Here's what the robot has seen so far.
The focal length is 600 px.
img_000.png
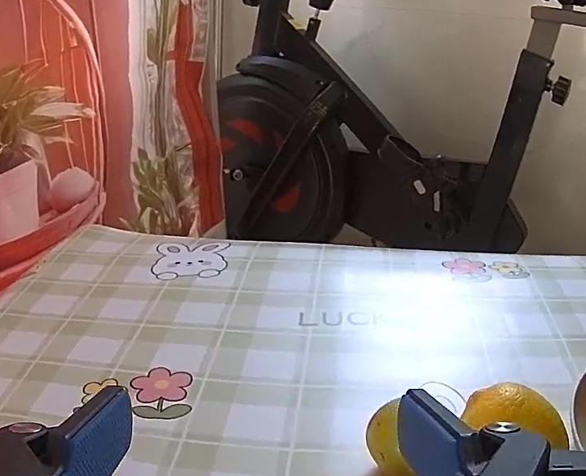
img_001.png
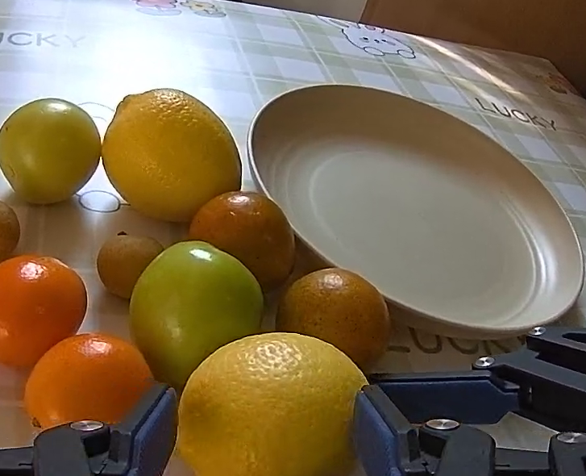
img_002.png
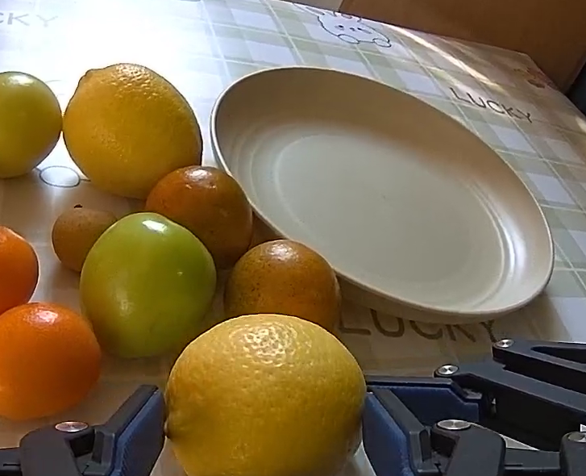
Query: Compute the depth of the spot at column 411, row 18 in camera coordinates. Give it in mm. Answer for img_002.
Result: Around 718 mm
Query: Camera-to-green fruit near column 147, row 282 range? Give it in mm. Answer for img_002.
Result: Around 186 mm
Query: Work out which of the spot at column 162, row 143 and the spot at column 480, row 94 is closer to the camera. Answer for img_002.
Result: The spot at column 162, row 143
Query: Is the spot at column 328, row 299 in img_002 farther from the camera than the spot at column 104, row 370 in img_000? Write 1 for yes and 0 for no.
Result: 0
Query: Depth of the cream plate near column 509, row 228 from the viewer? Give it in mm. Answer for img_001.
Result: Around 347 mm
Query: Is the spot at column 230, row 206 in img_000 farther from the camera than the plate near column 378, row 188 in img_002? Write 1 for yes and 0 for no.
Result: 1
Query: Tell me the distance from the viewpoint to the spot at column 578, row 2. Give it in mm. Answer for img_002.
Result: Around 650 mm
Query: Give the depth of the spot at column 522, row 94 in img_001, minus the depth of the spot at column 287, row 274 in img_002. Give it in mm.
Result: 339 mm
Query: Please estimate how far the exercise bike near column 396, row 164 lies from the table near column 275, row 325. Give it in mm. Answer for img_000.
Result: Around 615 mm
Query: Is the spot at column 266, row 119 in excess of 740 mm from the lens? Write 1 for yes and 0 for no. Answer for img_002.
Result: 0
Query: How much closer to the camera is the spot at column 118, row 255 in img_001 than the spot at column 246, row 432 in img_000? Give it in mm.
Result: 125 mm
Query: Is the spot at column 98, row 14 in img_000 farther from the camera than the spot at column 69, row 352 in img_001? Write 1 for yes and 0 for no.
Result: 1
